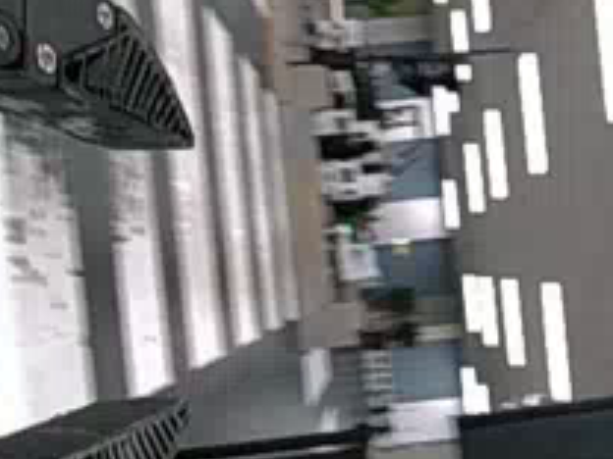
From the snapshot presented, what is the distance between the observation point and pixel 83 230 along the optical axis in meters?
2.285

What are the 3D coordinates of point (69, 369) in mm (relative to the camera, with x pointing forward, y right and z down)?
(2043, -710, 431)

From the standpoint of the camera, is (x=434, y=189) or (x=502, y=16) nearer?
(x=502, y=16)

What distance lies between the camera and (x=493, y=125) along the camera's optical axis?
7999 millimetres

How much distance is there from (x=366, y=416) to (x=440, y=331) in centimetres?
208.3

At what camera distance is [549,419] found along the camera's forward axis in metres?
1.555

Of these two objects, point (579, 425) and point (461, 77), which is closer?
point (579, 425)

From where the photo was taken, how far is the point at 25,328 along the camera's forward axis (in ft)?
6.068

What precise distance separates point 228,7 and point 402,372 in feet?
26.185

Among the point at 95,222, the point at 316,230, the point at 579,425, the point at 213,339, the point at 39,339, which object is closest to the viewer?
the point at 579,425

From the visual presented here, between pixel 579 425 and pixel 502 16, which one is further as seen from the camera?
pixel 502 16

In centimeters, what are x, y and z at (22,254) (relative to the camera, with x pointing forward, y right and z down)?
(190.4, -77.6, 7.5)

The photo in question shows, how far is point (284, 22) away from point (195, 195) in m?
4.581

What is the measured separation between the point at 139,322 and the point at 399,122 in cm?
890.5

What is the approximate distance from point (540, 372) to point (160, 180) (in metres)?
5.137

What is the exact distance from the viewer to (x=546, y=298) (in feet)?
20.502

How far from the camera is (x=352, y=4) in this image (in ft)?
39.390

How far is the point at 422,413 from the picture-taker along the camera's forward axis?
11.306 metres

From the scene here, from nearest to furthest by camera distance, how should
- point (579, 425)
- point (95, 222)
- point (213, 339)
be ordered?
point (579, 425)
point (95, 222)
point (213, 339)

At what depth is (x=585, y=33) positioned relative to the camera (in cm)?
455.7

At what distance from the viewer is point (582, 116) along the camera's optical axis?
4.776 meters

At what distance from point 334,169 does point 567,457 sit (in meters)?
8.018

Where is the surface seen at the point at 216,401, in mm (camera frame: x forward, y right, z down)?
(3469, -468, 928)
